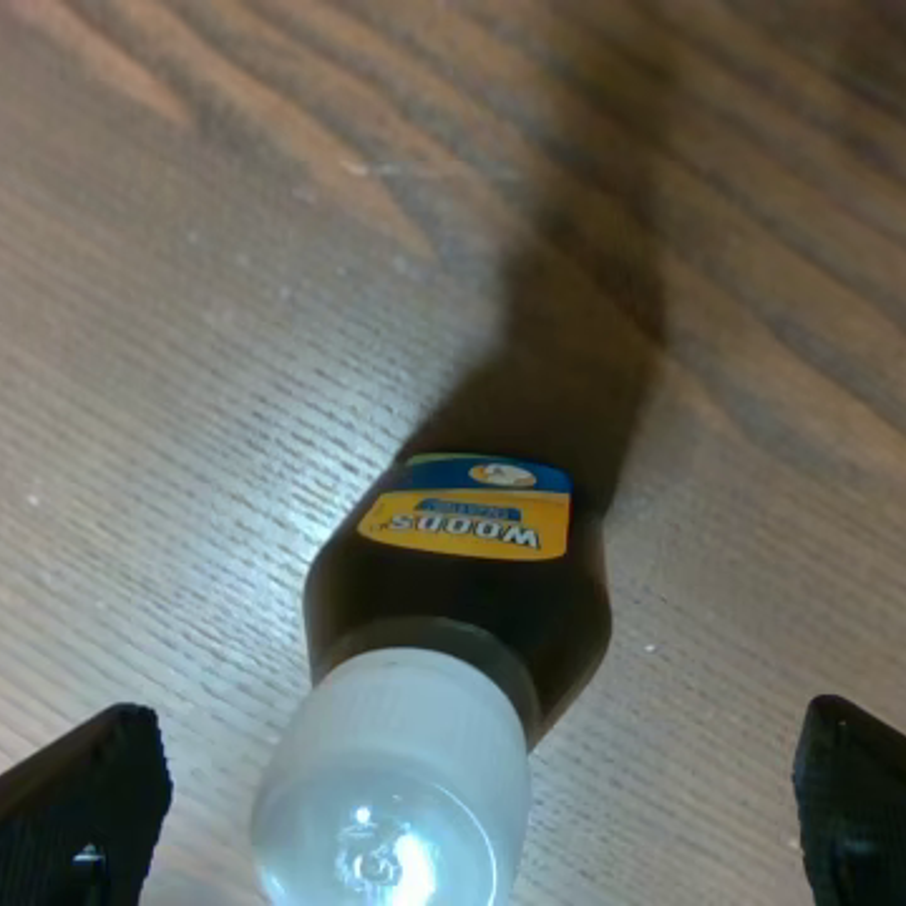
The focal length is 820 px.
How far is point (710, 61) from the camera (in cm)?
16.0
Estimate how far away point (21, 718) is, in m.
0.225
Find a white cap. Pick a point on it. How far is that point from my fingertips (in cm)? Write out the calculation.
Where the fingertips would meet: pixel (451, 744), depth: about 9.5 cm
White cap: pixel (393, 796), depth: about 8.3 cm
Ahead = object depth - fingertip depth = 8.3 - 9.5 = -1.2 cm
Right of the fingertips: about -0.6 cm
Down from the fingertips: about 0.1 cm
Distance = sqrt(ahead^2 + right^2 + down^2) = sqrt((-1.2)^2 + (-0.6)^2 + 0.1^2) = 1.3 cm
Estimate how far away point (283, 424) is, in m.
0.192
